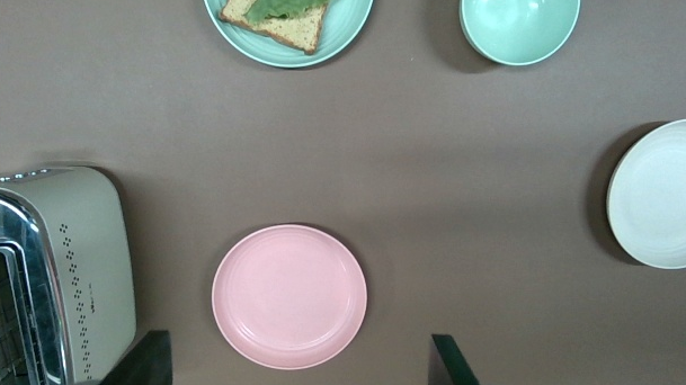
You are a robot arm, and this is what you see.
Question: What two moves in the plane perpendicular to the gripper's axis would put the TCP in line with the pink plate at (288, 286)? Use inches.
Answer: In gripper coordinates, pointing the fingers straight at the pink plate at (288, 286) calls for a shift of 1.7 inches to the left and 3.8 inches down.

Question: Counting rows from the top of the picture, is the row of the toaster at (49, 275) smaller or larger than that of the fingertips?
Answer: The row number is smaller for the toaster at (49, 275).

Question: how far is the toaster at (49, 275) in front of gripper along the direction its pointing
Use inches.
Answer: The toaster at (49, 275): 8.5 inches.

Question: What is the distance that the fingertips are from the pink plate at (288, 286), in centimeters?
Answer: Approximately 41.9 centimeters.

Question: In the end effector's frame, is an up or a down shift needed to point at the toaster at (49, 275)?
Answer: To aim directly at the toaster at (49, 275), the end effector must shift, in its own frame, down.

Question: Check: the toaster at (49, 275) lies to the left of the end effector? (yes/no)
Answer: Yes

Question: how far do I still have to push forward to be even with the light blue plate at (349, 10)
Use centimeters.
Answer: Something like 37.0 centimeters.

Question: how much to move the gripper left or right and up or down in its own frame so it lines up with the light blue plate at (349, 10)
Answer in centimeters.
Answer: Move 3.4 centimeters to the right and 24.5 centimeters up.

